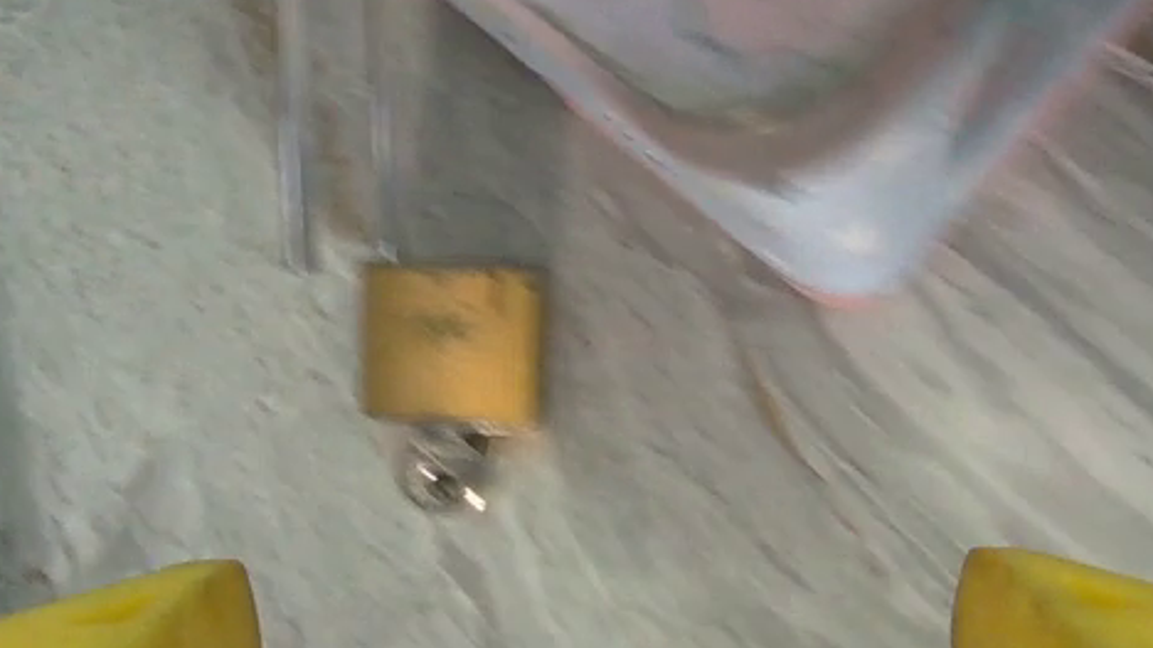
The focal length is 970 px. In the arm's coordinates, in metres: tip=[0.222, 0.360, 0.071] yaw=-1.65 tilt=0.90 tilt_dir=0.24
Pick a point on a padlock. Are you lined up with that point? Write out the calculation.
Padlock: pixel (454, 336)
Where the gripper would land if lowered straight down: (745, 613)
Error right in the picture ≈ -0.038 m
Error up in the picture ≈ 0.042 m
Picture right, in the arm's axes = (cos(yaw), sin(yaw)) = (cos(-1.65), sin(-1.65)) = (-0.079, -0.997)
Picture up, in the arm's axes = (-sin(yaw), cos(yaw)) = (0.997, -0.079)
Move = error right × picture right + error up × picture up = -0.038 × (-0.079, -0.997) + 0.042 × (0.997, -0.079) = (0.045, 0.035) m
Target = tip + move = (0.222, 0.360) + (0.045, 0.035) = (0.267, 0.395) m
Distance to move = √(0.045² + 0.035²) = 0.057 m
Lined up (within 0.02 m)? 0.057 ≥ 0.02, so no
